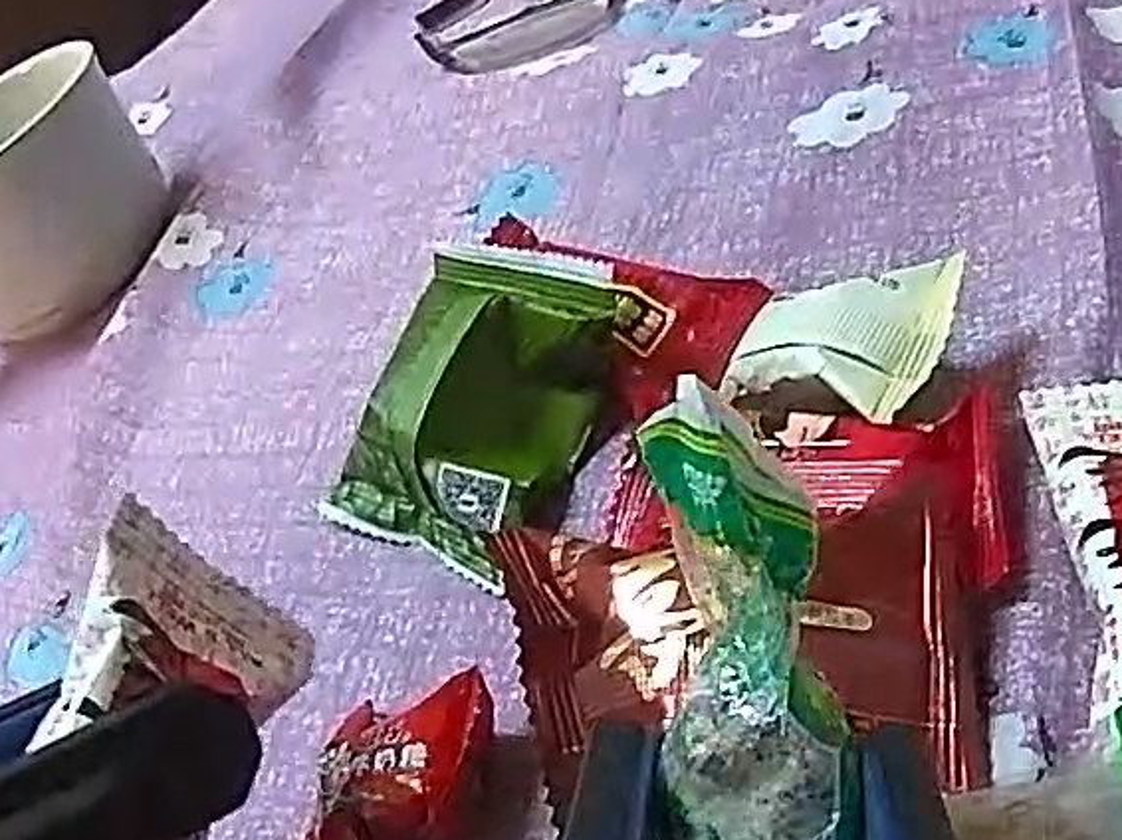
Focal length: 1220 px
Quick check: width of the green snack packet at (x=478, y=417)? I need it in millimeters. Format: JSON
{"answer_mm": 39}
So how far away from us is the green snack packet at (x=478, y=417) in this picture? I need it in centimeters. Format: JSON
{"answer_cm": 21.5}
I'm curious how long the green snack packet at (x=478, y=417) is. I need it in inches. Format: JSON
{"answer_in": 2.3}
